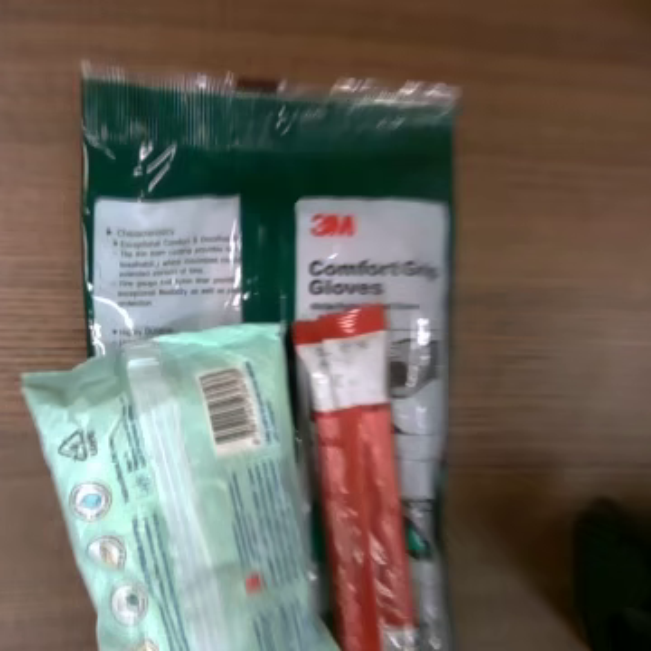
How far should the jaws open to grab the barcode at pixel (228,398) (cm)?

It's about 1.4 centimeters across.

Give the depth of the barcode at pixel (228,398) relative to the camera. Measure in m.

It's about 0.189 meters away.

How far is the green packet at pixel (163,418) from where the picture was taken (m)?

It's about 0.184 meters away.

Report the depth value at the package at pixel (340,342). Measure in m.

Around 0.206 meters.

